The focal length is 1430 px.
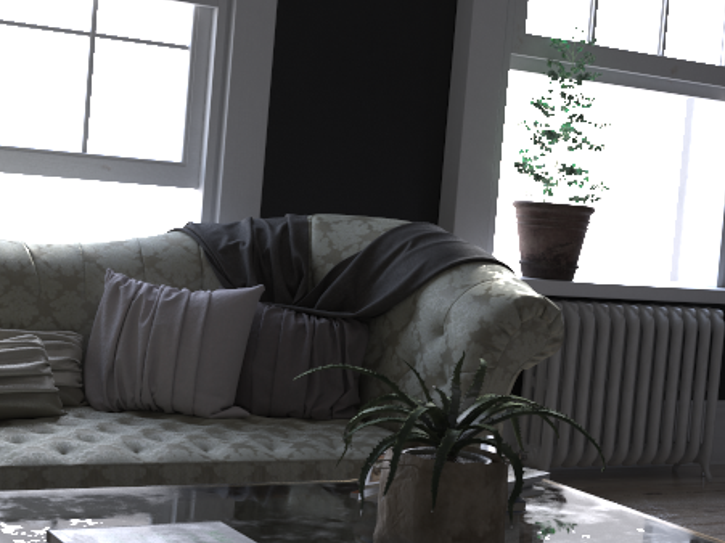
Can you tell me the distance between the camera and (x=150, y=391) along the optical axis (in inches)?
181

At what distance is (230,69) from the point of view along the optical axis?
5632 millimetres

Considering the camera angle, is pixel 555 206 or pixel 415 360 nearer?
pixel 415 360

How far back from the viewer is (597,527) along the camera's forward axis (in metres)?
2.93

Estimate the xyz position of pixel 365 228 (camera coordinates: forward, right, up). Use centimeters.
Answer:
(513, 1, 15)

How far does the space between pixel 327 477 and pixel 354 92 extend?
228cm

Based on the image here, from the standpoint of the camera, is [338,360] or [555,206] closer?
[338,360]

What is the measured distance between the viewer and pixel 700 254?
727 cm

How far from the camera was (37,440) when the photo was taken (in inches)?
158

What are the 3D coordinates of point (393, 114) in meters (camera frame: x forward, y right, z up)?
(6.17, 0.13, 0.68)

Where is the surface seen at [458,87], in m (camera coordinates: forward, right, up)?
(6.23, 0.42, 0.81)

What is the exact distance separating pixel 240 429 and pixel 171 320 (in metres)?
0.44

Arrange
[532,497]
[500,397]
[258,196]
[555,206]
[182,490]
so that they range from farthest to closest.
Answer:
[555,206] > [258,196] > [532,497] > [182,490] > [500,397]

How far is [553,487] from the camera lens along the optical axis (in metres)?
3.32

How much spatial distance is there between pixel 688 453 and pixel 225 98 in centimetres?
280

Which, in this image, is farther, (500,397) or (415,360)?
(415,360)

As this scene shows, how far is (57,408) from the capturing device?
439 cm

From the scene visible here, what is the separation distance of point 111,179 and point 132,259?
63 cm

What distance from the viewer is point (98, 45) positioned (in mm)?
5479

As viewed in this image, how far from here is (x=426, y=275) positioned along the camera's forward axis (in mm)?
4843

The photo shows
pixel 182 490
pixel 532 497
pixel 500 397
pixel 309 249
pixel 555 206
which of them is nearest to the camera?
pixel 500 397

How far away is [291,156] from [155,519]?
3385 mm

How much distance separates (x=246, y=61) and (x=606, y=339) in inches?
80.5
